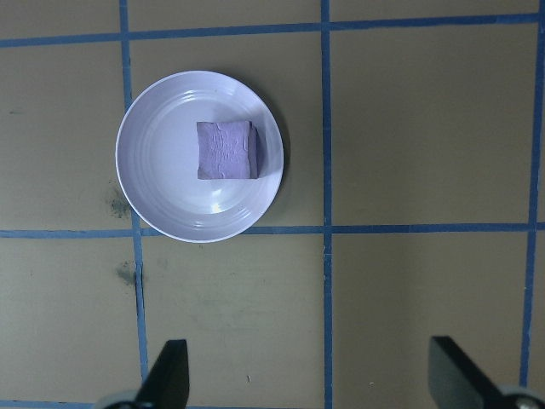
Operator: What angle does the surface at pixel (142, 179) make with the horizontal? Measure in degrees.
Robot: approximately 29 degrees
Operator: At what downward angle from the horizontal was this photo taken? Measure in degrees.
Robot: approximately 82 degrees
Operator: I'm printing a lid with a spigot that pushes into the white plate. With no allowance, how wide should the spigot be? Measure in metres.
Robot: approximately 0.187 m
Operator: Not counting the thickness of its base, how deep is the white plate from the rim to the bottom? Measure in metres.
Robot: approximately 0.021 m
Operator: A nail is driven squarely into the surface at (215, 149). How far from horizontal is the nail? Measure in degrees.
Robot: approximately 87 degrees
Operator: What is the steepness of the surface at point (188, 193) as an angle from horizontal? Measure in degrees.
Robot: approximately 1 degree
